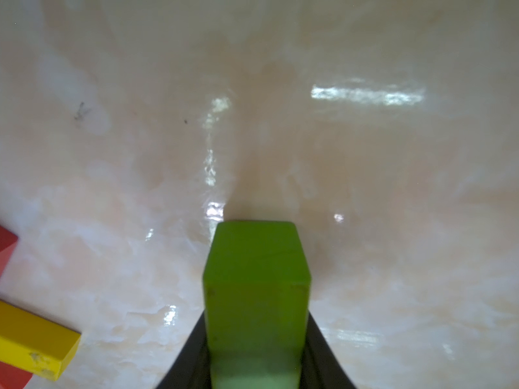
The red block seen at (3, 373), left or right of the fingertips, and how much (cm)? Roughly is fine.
left 18 centimetres

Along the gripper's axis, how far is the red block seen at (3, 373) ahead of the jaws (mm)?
19 millimetres

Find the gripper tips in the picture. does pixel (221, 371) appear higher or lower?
lower

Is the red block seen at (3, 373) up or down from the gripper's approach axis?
down

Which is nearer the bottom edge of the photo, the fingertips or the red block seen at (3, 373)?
the red block seen at (3, 373)

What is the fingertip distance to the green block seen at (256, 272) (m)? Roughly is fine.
0.04 metres

